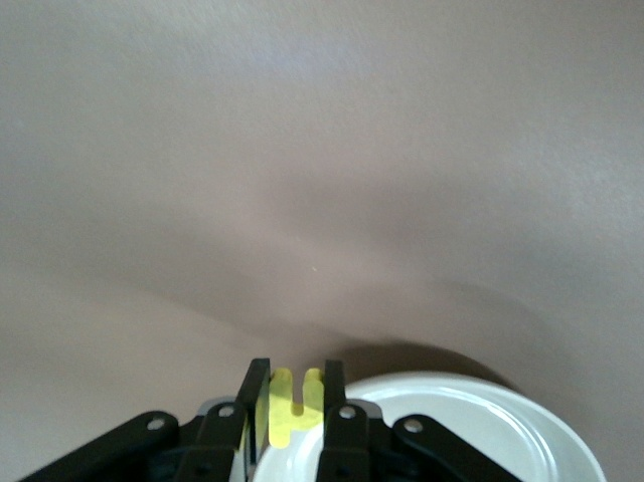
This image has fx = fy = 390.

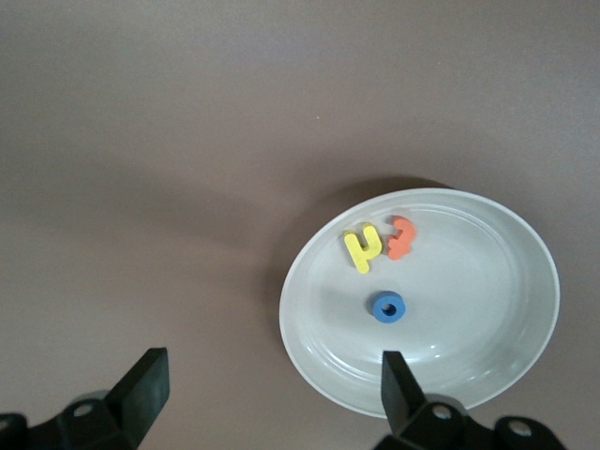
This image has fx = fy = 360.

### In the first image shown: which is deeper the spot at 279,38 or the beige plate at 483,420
the beige plate at 483,420

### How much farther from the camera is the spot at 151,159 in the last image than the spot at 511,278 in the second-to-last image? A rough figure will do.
0.06 m

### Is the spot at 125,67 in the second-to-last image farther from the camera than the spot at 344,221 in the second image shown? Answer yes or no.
no

